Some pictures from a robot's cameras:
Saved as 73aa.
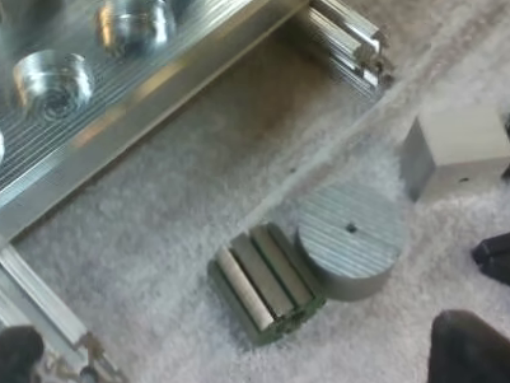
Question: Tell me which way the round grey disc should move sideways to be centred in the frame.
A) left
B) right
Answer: A) left

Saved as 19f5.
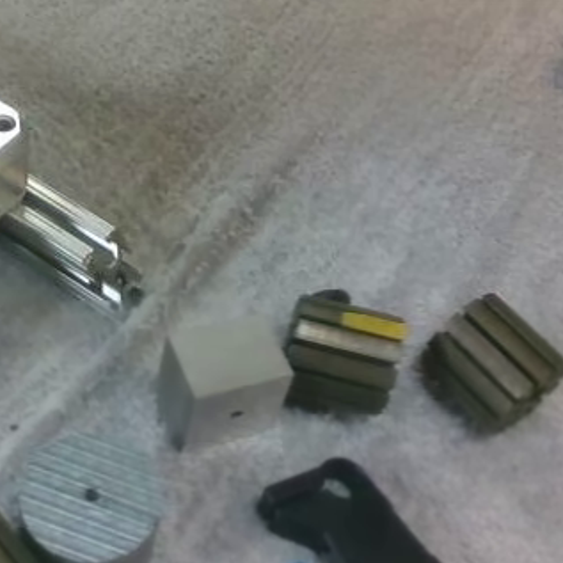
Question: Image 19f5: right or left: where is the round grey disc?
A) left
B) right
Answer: A) left

